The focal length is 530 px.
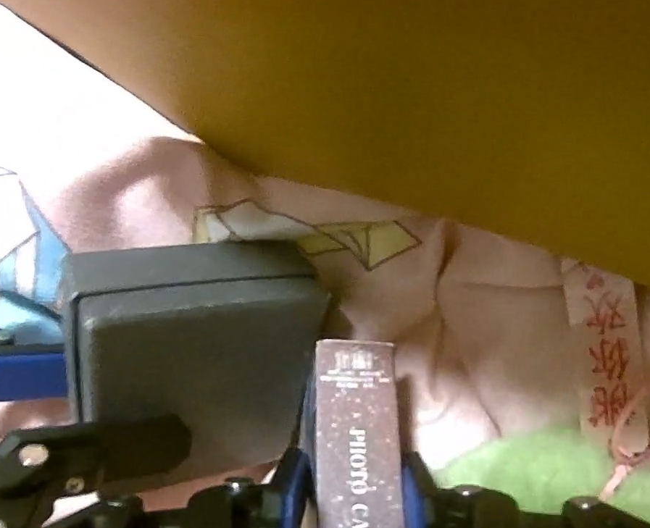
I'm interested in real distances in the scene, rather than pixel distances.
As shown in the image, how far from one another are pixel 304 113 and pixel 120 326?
57mm

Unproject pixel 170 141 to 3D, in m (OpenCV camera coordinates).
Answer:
(-0.042, -0.034, 0.141)

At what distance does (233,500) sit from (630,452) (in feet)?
0.35

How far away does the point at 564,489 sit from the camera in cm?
13.5

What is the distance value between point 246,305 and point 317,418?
31 millimetres

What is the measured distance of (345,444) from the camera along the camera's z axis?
0.11m

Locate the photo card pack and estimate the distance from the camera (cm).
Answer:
[360,472], 10.8 cm

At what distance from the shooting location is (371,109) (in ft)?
0.29

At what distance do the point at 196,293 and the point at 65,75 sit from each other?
0.08m

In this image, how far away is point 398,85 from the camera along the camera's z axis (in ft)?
0.25

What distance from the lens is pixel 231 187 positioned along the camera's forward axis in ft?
0.48

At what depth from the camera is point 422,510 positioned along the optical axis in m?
0.09

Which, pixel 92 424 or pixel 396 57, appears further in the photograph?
pixel 92 424

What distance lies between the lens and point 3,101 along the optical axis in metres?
0.14

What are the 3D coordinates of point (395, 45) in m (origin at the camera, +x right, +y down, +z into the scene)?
(0.009, -0.028, 0.066)

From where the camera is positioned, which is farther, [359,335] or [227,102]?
[359,335]

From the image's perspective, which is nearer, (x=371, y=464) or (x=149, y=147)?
(x=371, y=464)

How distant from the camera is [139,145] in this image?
0.458 ft
